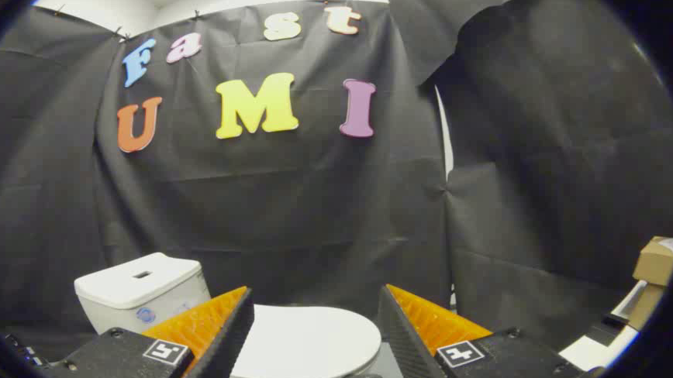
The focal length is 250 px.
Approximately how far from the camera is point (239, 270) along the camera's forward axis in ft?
3.777

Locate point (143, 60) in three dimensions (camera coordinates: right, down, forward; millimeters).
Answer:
(-1302, -1033, 1073)

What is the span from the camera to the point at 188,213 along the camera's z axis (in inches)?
44.71

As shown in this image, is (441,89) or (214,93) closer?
(441,89)

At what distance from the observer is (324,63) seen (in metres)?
1.109

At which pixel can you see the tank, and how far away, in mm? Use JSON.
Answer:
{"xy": [141, 293], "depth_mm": 355}

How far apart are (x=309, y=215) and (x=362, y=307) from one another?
2.037 feet

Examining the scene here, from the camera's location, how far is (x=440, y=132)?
0.990 meters

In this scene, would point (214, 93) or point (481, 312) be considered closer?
point (481, 312)

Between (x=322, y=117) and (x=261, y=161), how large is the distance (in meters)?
0.370

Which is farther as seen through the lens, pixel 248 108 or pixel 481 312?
pixel 248 108

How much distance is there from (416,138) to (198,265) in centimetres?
101.8

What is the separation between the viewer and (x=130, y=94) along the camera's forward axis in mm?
1084

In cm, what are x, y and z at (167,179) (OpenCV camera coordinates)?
(-91.3, -6.6, 112.6)

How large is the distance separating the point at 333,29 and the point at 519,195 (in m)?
1.271

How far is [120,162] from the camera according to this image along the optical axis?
3.577ft

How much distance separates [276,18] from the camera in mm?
1110

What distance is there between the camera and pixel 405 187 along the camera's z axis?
1.112 m
